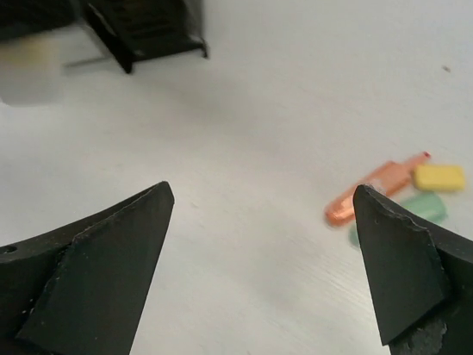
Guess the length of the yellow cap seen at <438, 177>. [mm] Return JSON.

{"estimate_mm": 44}

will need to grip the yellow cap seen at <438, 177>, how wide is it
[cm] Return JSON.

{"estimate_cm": 2.4}

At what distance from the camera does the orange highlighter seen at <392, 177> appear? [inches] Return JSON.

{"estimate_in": 12.2}

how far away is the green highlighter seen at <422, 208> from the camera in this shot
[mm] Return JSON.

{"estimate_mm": 295}

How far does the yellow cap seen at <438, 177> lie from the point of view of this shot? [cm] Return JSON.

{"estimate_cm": 30.1}

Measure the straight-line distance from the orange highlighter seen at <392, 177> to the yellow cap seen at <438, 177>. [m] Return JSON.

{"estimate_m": 0.040}

